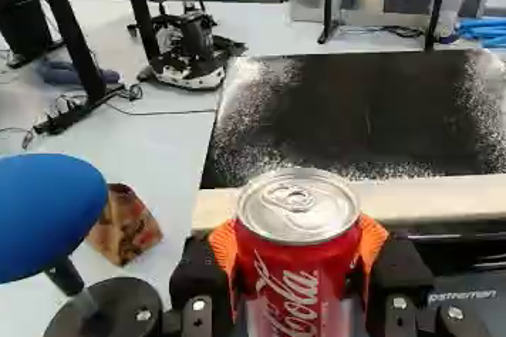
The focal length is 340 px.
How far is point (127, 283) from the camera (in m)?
1.009
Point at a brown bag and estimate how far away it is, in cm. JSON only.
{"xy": [127, 229], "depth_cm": 110.3}
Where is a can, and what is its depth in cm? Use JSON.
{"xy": [297, 214], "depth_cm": 15.5}
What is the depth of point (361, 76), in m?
0.532
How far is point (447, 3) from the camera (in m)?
2.700
